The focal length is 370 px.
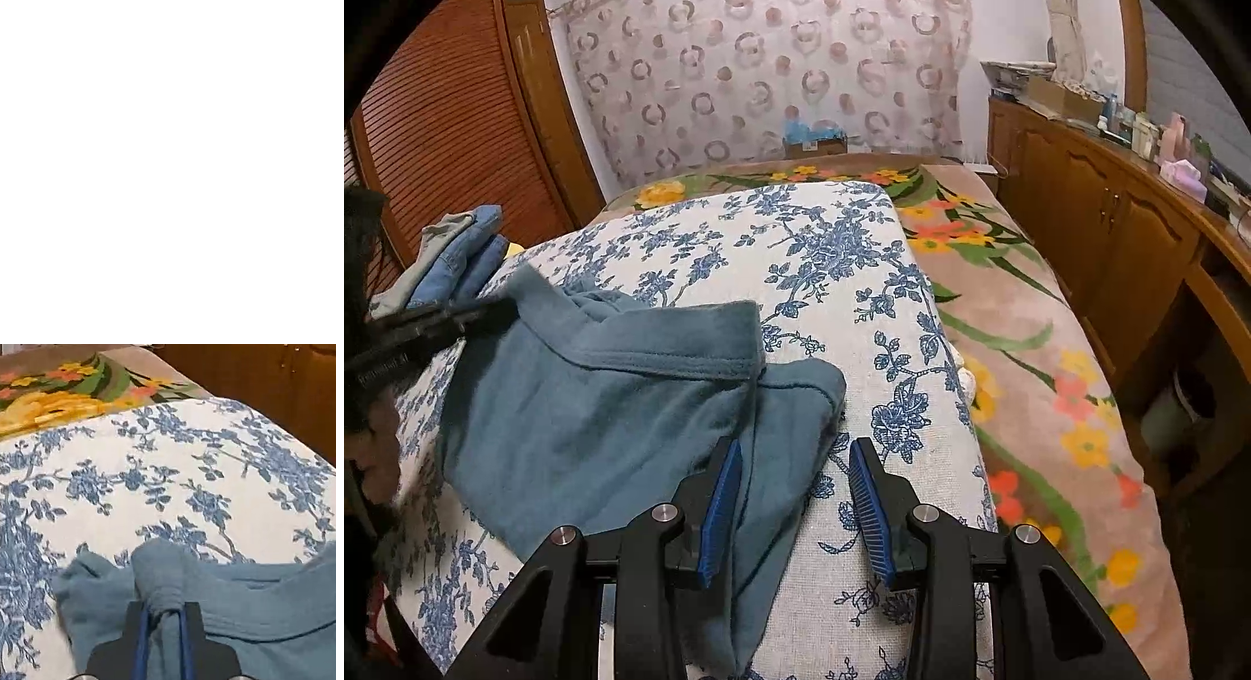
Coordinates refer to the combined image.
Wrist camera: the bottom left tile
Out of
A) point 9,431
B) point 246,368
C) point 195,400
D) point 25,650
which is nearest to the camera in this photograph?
point 25,650

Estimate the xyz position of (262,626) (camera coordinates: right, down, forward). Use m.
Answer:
(0.044, 0.053, 0.163)

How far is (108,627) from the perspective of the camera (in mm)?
151

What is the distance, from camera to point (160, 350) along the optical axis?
1903mm

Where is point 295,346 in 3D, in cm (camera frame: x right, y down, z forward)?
(47.0, -61.8, 123.0)

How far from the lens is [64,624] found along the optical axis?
6.73 inches

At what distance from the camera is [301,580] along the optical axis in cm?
18.4

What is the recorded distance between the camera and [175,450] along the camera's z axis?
291mm

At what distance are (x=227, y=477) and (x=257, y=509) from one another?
0.036m

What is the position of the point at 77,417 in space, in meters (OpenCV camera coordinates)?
(-0.216, -0.227, 0.857)

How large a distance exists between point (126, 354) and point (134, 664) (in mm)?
1292

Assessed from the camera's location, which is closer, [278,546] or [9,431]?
[278,546]

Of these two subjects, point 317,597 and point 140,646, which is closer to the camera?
point 140,646

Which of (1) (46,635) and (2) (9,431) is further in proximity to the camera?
(2) (9,431)

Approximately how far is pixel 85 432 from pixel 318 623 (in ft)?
0.741

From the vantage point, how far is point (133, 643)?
0.096m

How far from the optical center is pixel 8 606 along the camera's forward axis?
173mm

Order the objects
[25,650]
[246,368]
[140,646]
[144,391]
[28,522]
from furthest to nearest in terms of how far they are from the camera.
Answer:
[246,368]
[144,391]
[28,522]
[25,650]
[140,646]

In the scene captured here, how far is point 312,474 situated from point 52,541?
0.691 ft

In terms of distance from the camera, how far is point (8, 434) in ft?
2.550

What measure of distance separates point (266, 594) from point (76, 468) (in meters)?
0.158

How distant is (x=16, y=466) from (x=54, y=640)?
0.475 feet

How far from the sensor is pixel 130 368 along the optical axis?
44.27 inches
